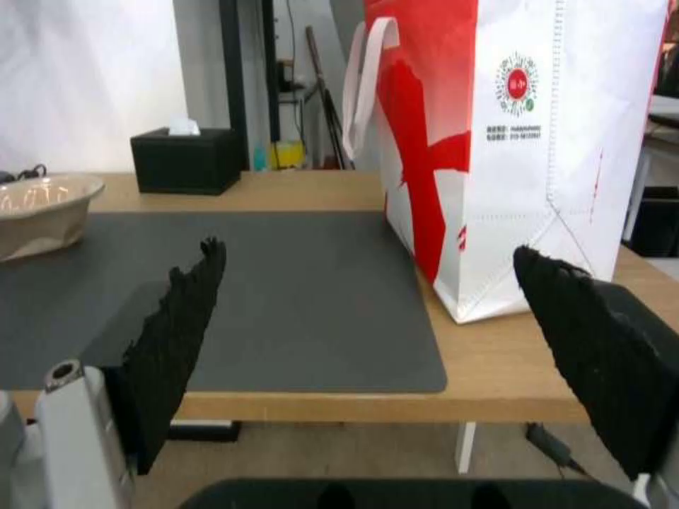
Where along the depth axis is the bag at (530, 141), counting from the camera in cm?
Approx. 35.3 cm
Range to the spot at pixel (387, 366) in cm?
Approx. 36.2 cm
camera to the spot at pixel (477, 335) distance pls
Use cm.
Approx. 39.6 cm
how much further is the spot at pixel (274, 466) than the spot at pixel (266, 385) from the cam
Use cm.
Approx. 84.1 cm
